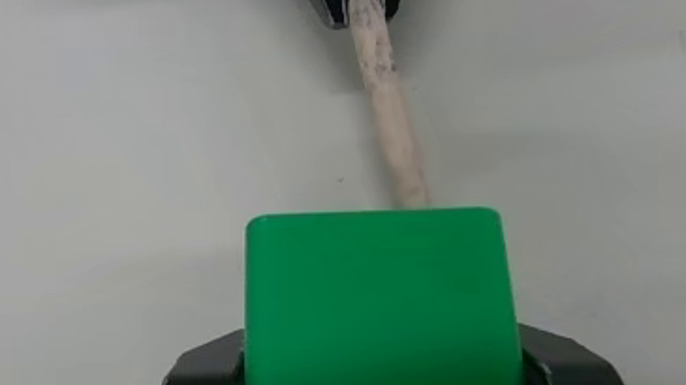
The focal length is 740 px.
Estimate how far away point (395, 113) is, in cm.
10.4
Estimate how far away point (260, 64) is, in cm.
12.1
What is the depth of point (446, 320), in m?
0.075
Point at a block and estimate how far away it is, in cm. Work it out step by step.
Position in the image: (386, 342)
Opposite edges: (244, 356), (518, 335)
Size in pixels = √((518 − 244)² + (356 − 335)²) = 275 px
True size ≈ 2.8 cm
Distance = focal length × true size / size in pixels = 740 × 2.8 / 275 = 7.5 cm
